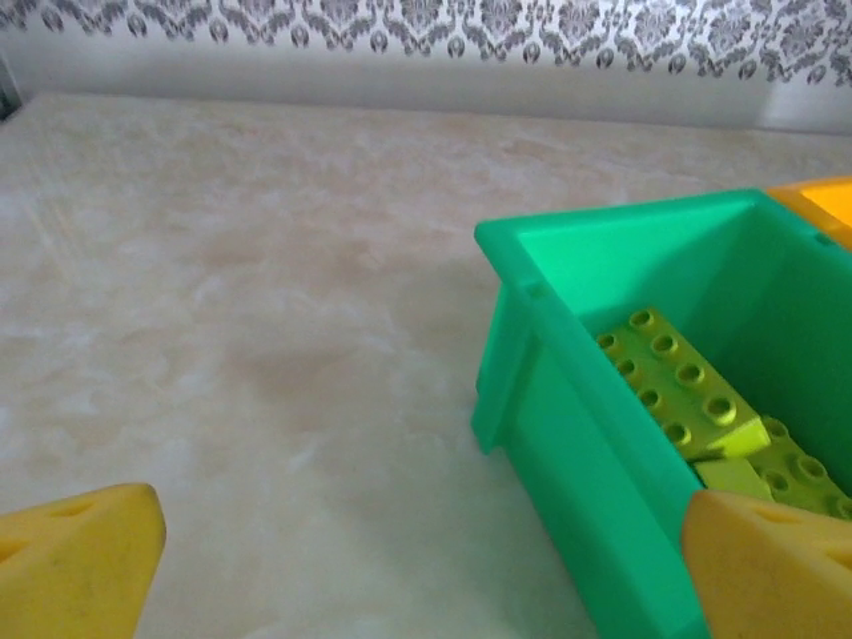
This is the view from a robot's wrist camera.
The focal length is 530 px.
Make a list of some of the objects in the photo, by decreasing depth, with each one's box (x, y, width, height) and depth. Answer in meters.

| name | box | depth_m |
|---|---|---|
| orange plastic bin | [767, 176, 85, 74] | 0.200 |
| green plastic bin | [473, 190, 379, 449] | 0.180 |
| lime green toy brick | [598, 309, 171, 153] | 0.168 |
| lime green toy brick | [748, 417, 104, 104] | 0.162 |
| lime green toy brick | [694, 458, 79, 43] | 0.156 |

